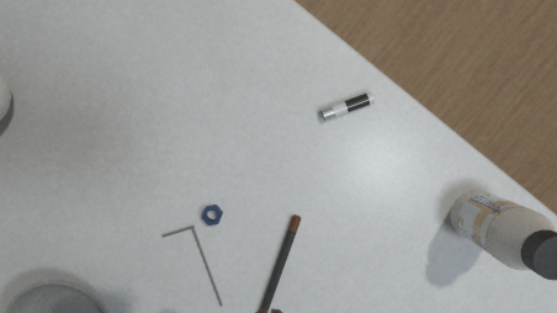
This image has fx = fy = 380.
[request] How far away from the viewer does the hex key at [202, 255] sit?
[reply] I'd estimate 34.5 centimetres.
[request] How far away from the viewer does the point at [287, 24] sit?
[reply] I'd estimate 32.2 centimetres.
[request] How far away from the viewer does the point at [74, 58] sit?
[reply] I'd estimate 32.4 centimetres.
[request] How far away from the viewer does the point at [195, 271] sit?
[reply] I'd estimate 35.0 centimetres.
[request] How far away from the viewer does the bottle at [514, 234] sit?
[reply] I'd estimate 26.5 centimetres.
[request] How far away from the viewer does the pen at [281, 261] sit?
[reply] I'd estimate 34.1 centimetres.
